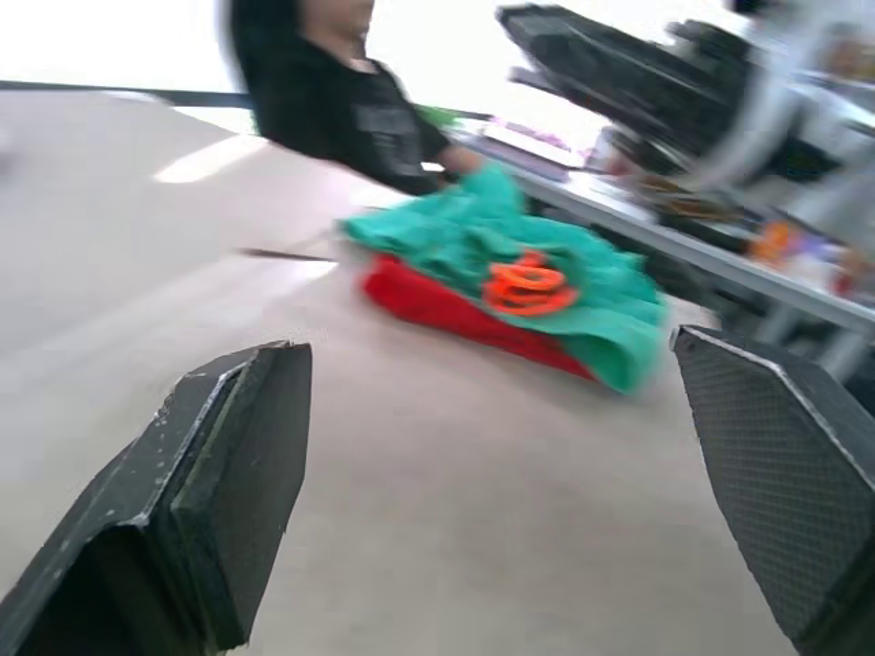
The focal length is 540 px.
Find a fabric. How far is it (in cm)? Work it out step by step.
Location: (417, 299)
Edge pixels: (371, 274), (548, 366)
Span in the image = sqrt((548 - 371)^2 + (366 - 274)^2) = 199 px
Real span ≈ 14.1 cm
Depth = focal length * real span / span in the image = 540 * 14.1 / 199 = 38.3 cm
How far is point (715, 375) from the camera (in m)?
0.085
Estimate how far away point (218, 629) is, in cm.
6.2
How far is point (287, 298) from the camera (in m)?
0.355
